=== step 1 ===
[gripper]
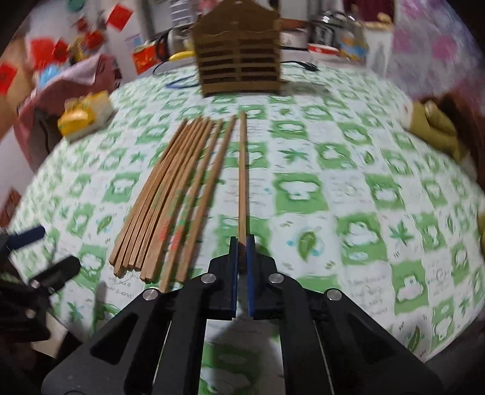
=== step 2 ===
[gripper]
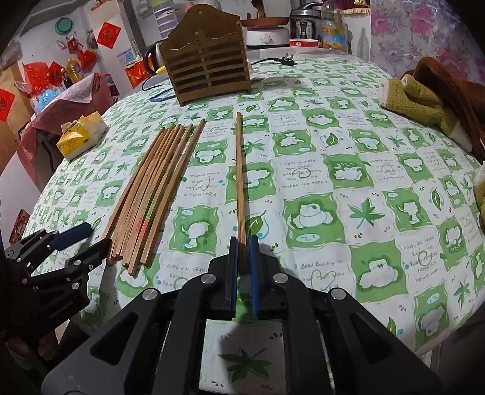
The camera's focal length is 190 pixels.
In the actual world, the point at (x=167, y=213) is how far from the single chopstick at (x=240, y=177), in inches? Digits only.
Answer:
3.0
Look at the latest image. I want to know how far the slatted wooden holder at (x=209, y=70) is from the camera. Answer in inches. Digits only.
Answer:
10.6
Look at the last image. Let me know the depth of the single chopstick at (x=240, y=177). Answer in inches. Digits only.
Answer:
6.6
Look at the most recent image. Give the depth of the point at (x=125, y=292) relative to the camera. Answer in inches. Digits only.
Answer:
4.6
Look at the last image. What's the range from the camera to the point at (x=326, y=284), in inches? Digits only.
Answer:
4.0
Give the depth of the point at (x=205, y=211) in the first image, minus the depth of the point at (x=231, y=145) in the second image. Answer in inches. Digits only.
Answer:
-2.2
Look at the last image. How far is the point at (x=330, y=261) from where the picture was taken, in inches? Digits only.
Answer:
4.3
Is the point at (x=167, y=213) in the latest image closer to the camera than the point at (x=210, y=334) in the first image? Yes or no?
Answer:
No
